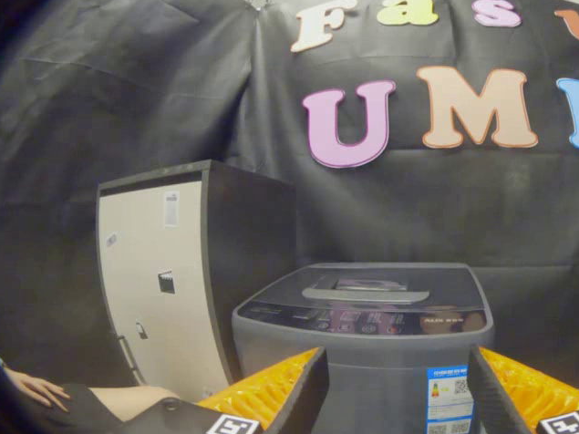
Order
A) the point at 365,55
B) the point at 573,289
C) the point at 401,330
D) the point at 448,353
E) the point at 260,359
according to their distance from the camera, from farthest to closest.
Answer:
the point at 365,55 → the point at 573,289 → the point at 260,359 → the point at 401,330 → the point at 448,353

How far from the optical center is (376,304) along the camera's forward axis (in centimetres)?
38.1

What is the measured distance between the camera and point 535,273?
0.563 m

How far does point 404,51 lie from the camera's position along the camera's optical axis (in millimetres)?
755

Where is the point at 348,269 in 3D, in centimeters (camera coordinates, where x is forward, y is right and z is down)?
(59.0, 11.8, 12.2)

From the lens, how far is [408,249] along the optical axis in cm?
72.6

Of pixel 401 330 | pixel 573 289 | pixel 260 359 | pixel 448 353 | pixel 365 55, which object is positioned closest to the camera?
pixel 448 353

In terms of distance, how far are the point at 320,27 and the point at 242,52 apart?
0.305 meters

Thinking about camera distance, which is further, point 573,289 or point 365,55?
point 365,55

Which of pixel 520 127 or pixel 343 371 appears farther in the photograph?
pixel 520 127

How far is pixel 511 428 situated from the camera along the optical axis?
0.051m

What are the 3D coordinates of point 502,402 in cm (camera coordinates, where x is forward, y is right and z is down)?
(6.4, 6.6, 7.6)

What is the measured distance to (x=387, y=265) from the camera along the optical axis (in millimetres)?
595

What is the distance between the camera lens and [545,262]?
0.551 metres

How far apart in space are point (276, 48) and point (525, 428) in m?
1.236

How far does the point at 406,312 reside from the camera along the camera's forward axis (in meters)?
0.343

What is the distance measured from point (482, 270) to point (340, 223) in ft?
1.357

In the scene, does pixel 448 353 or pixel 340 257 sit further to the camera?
pixel 340 257

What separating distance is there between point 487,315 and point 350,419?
0.807ft

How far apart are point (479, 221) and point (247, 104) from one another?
2.840 ft

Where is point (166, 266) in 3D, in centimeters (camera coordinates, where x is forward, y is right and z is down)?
(43.6, -19.9, 8.0)

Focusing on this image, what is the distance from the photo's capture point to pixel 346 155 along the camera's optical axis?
2.700 feet

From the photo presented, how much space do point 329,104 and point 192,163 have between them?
598 mm
